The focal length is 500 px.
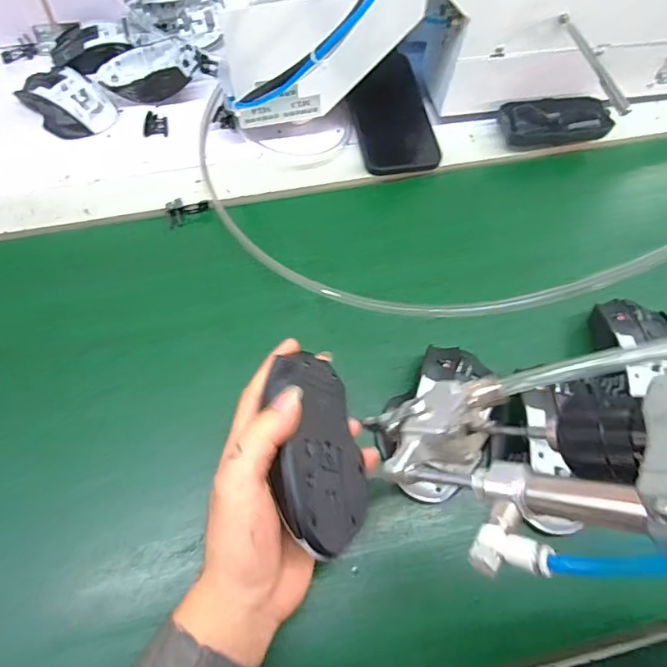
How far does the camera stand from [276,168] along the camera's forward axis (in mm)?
507

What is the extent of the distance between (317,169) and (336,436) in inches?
11.92

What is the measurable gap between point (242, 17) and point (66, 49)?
0.274 metres

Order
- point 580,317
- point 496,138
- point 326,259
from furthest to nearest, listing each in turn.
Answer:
1. point 326,259
2. point 496,138
3. point 580,317

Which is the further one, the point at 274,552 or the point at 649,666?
the point at 649,666

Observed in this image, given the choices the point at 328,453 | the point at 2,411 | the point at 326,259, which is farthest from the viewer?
the point at 326,259

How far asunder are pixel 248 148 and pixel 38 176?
0.217 meters

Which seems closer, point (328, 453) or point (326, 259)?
point (328, 453)

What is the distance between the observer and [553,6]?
0.445m

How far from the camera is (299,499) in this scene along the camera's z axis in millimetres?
272

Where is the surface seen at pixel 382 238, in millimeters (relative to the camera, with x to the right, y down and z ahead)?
(61, -129, 654)

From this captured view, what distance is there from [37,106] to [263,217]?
0.272m

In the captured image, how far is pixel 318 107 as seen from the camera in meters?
0.483

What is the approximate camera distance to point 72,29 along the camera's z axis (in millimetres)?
537

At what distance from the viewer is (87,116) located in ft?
1.616

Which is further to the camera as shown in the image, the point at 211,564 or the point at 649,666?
the point at 649,666

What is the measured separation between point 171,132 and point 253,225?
0.134m

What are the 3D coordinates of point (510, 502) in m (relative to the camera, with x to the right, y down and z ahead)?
(0.056, 0.053, 0.172)

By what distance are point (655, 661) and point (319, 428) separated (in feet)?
0.804

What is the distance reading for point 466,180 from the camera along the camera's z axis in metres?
0.635

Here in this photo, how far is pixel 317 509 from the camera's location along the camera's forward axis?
11.07 inches

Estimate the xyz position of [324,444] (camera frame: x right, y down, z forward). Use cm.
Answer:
(-0.7, 6.5, 30.8)

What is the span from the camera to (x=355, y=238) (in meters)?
0.641
